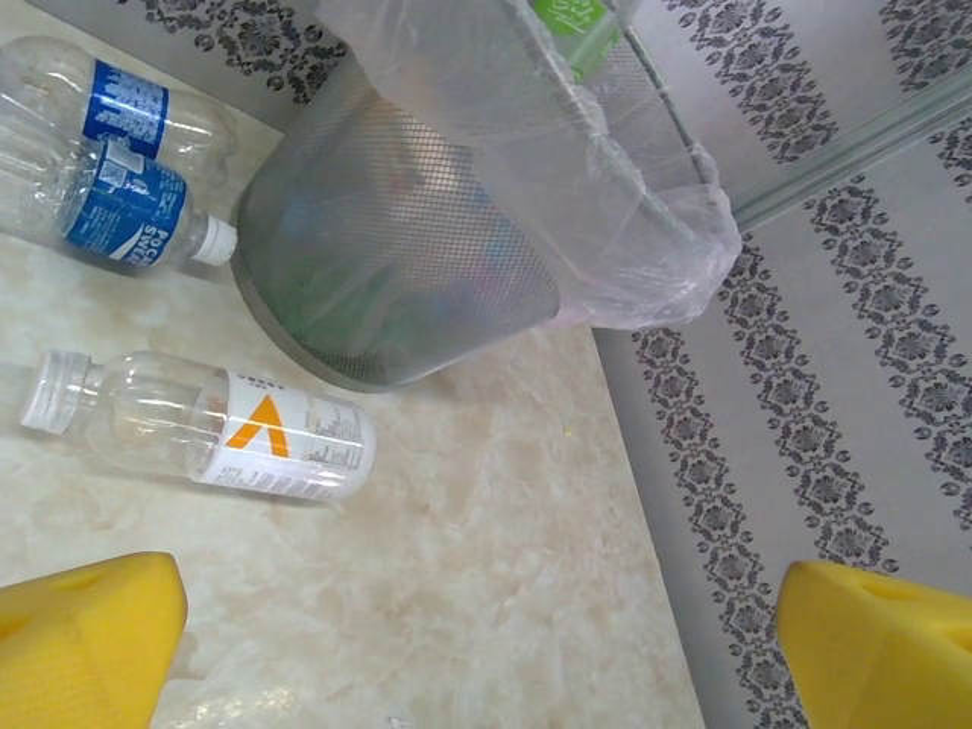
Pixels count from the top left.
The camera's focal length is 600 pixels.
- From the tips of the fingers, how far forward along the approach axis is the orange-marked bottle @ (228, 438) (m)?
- 0.201 m
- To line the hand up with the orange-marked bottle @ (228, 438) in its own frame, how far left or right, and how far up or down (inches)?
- left: 5.3 in, then down: 4.0 in
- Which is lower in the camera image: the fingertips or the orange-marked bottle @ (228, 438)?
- the fingertips
